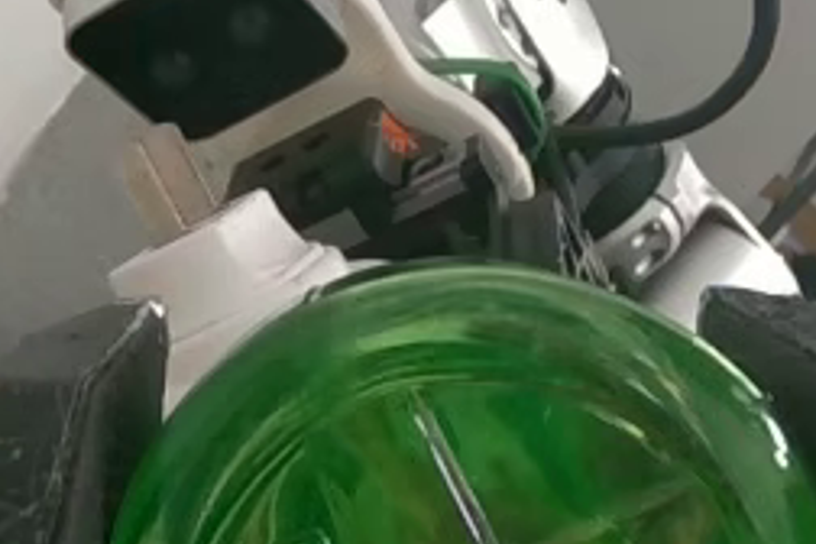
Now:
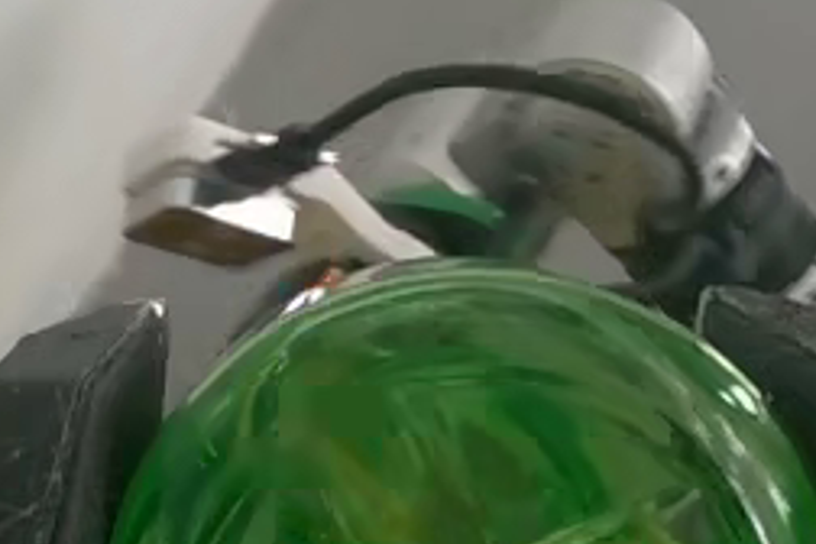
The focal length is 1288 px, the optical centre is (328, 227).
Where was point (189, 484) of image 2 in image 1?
on the gripper
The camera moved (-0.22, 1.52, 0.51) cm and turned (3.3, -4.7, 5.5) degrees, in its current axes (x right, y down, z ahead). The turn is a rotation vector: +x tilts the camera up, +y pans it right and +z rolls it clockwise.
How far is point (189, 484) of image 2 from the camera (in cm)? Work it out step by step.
Same point in image 1: it moves with the camera, so can't triangulate
Depth by eye ≈ 7.7 cm
